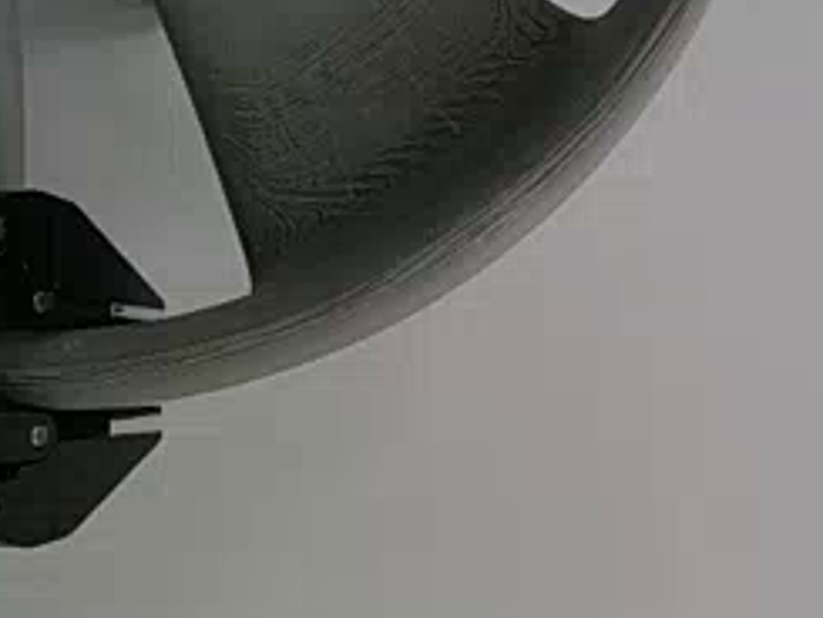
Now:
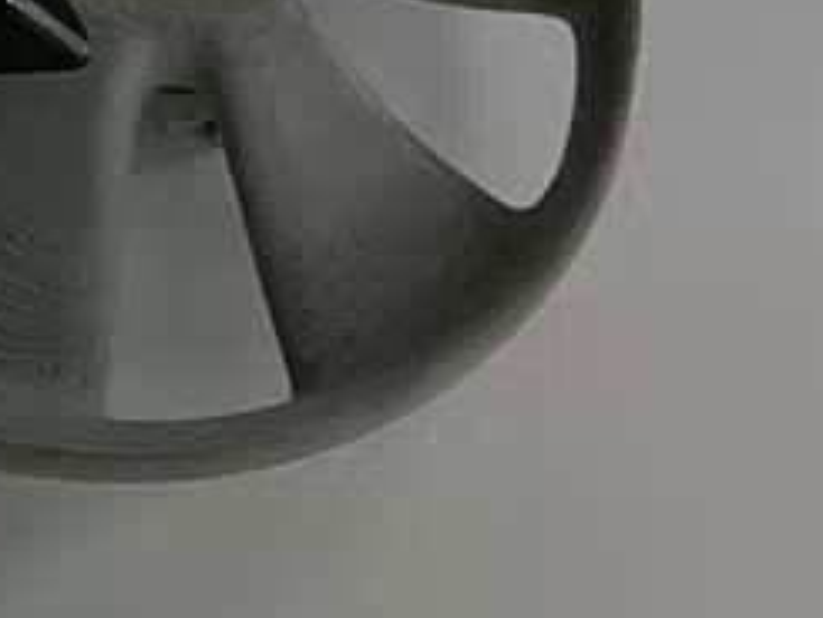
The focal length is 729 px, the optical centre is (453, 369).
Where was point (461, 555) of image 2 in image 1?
[409, 514]
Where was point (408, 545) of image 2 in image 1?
[349, 495]
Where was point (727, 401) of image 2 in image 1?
[738, 375]
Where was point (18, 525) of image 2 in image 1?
out of view
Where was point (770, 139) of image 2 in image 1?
out of view
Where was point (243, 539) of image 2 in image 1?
[168, 467]
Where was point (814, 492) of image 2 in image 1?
out of view
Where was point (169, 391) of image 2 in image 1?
hidden
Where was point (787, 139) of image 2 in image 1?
out of view
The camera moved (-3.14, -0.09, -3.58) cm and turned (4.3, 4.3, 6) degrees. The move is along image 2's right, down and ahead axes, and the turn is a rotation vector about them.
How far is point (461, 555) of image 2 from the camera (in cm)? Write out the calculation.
Same point in image 1: (409, 514)
Lens distortion: small
With the camera's turn undone = (409, 514) rotated by (-4.3, -4.3, -6) degrees = (371, 580)
Shift in x = 371 − 461 = -90 px
Pixels from centre = 371 − 453 = -82 px
Depth = (focal length × move right − pixels from centre × move ahead) ÷ shift = (729 × (-3.14) − (-82) × (-3.58)) ÷ (-90) = (-2289.06 − 293.56) ÷ (-90) = -2582.62 ÷ (-90) = 28.7 cm
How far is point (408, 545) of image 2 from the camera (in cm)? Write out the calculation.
Same point in image 1: (349, 495)
Lens distortion: small
With the camera's turn undone = (349, 495) rotated by (-4.3, -4.3, -6) degrees = (307, 568)
Shift in x = 307 − 408 = -101 px
Pixels from centre = 307 − 453 = -146 px
Depth = (focal length × move right − pixels from centre × move ahead) ÷ shift = (729 × (-3.14) − (-146) × (-3.58)) ÷ (-101) = (-2289.06 − 522.68) ÷ (-101) = -2811.74 ÷ (-101) = 27.8 cm
